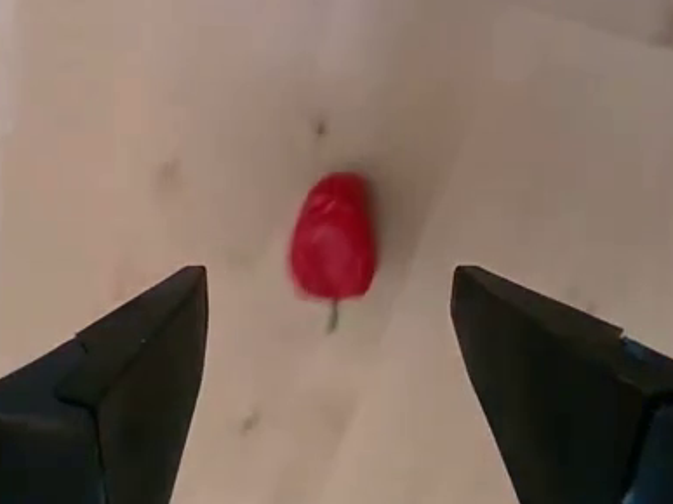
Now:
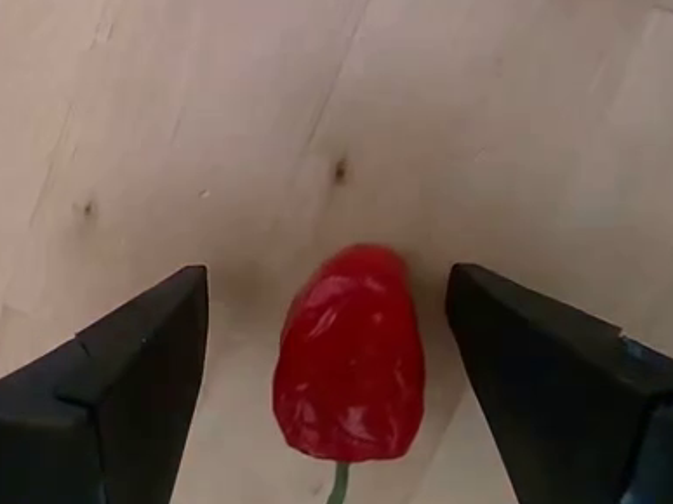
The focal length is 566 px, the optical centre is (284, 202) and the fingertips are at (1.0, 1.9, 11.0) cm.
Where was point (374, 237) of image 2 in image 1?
[346, 164]
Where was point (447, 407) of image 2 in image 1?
[409, 252]
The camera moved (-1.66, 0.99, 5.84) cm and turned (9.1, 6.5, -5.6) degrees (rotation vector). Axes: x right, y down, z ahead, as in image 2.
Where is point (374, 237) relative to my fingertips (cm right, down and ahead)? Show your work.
Same point in image 1: (346, 164)
Lens distortion: small
With the camera's turn undone = (346, 164) rotated by (-9.1, -6.5, 5.6) degrees = (281, 257)
Disparity in x = 281 − 374 = -93 px
Pixels from centre = 281 − 284 = -3 px
Depth = (focal length × move right − pixels from centre × move ahead) / disparity = (566 × (-1.66) − (-3) × 5.84) / (-93) = (-939.56 − (-17.52)) / (-93) = -922.04 / (-93) = 9.9 cm
Right of the camera = (x − centre x) × depth / focal length = (374 − 284) × 9.9 / 566 = 1.6 cm
Down from the camera = (y − centre y) × depth / focal length = (237 − 202) × 9.9 / 566 = 0.6 cm
From the fingertips = (right, down, depth) − fingertips = (1.6, 0.6, 9.9) − (1.0, 1.9, 11.0) = (0.6, -1.3, -1.1) cm
Between the fingers? maybe
